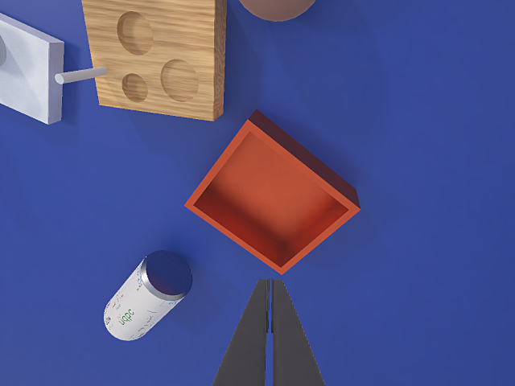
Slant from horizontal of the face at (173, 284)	90°
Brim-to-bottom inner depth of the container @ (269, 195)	0.03 metres
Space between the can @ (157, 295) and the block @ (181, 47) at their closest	0.17 metres
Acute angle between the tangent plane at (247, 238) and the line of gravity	1°
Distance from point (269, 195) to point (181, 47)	0.16 metres
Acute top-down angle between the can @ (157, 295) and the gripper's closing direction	51°
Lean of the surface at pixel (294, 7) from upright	26°
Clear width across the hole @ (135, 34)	0.03 metres
